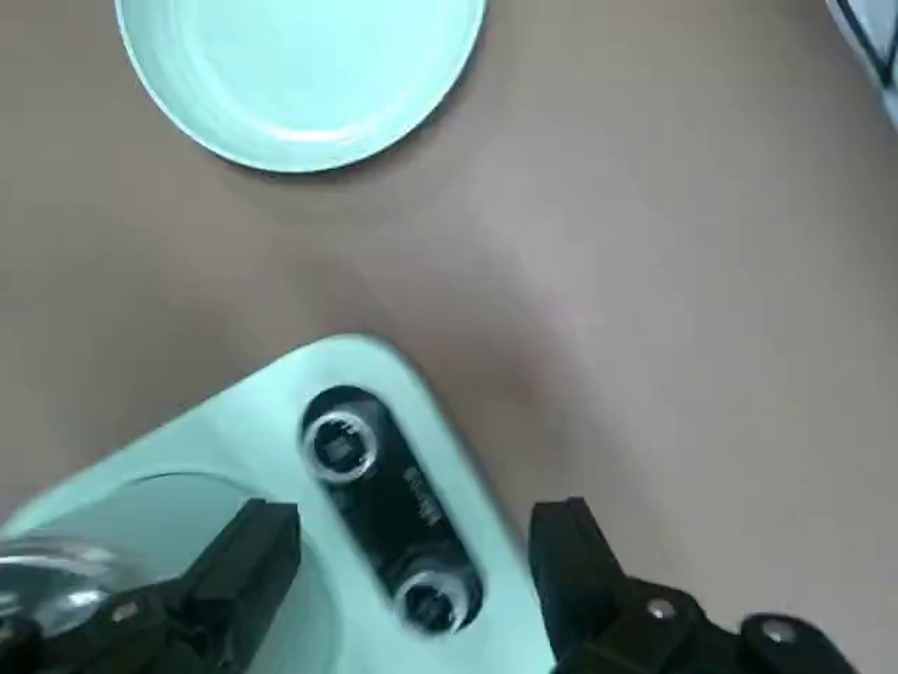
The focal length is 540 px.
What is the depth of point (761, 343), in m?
0.297
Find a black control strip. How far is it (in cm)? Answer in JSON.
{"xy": [383, 527], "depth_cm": 26.6}
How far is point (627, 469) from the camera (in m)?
0.309
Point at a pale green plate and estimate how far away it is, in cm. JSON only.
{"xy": [303, 69], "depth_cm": 30.4}
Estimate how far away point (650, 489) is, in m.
0.309
